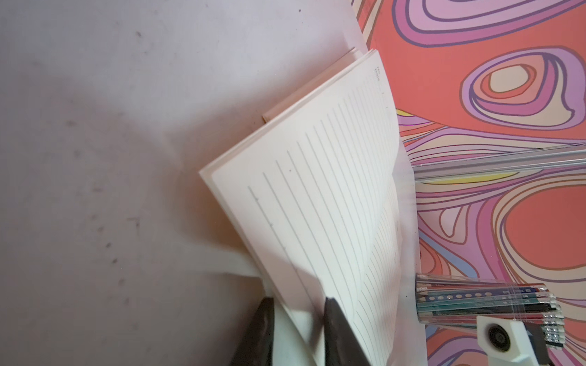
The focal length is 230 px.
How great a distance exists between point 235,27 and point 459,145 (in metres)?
0.612

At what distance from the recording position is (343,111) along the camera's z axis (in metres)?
0.143

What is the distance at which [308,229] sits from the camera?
10.4cm

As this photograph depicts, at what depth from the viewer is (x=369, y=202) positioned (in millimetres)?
169

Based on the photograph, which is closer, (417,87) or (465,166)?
(417,87)

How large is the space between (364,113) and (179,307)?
0.157 meters

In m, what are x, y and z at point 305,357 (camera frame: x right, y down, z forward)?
(0.007, 0.083, 0.119)

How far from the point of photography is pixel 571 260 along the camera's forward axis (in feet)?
1.472

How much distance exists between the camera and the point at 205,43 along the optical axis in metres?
0.085

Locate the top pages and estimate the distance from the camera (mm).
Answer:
(323, 191), 116 mm

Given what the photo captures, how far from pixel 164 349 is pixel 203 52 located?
0.089 metres

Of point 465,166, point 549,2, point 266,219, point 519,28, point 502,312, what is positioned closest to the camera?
point 266,219

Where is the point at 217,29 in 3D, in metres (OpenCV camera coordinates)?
(-0.029, -0.056, 0.091)

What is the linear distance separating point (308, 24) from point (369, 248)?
15.3 centimetres

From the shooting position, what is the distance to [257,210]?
81mm

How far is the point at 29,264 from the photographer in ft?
0.152

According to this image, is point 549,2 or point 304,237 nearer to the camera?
point 304,237

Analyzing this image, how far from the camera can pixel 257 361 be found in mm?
65
